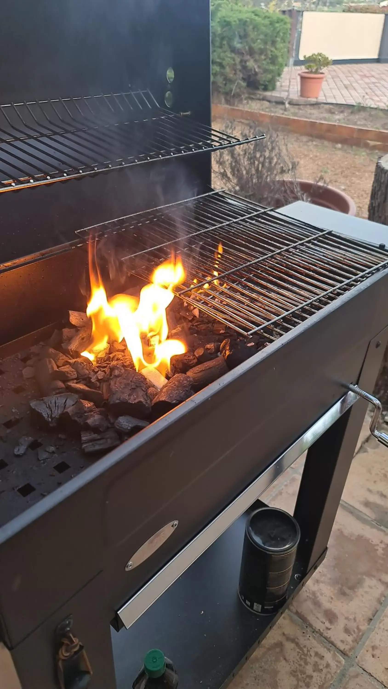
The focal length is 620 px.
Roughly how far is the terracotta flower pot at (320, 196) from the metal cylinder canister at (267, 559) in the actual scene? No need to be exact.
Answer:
about 1898 mm
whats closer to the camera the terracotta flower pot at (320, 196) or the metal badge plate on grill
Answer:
the metal badge plate on grill
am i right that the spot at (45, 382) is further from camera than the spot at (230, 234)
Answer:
no
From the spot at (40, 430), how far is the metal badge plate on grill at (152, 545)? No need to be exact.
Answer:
about 235 mm
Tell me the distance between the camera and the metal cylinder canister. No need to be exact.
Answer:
about 1291 mm
